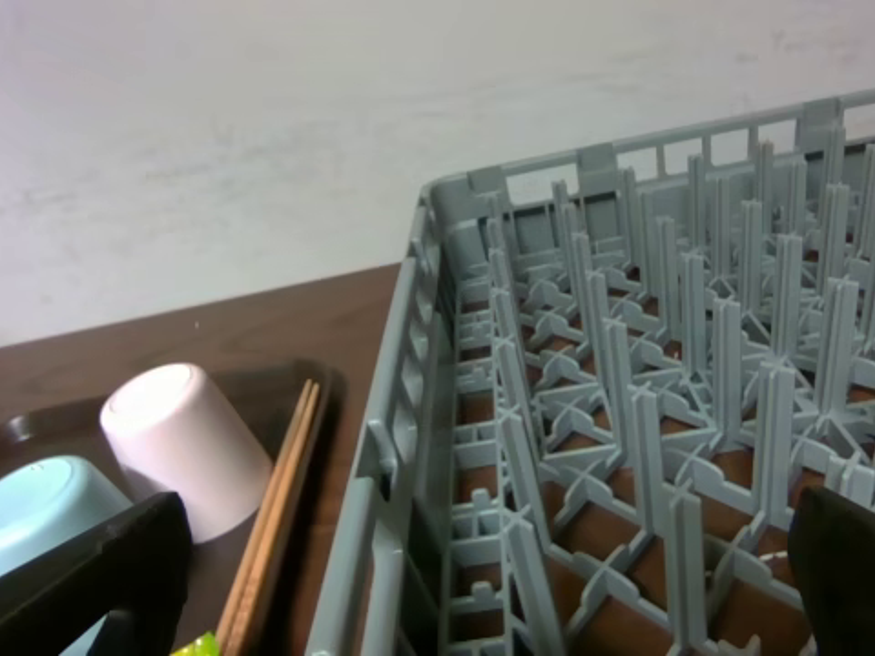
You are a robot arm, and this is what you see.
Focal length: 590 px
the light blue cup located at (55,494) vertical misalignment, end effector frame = down 0.10 m
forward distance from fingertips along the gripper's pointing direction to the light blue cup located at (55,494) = 0.13 m
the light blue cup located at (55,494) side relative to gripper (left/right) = left
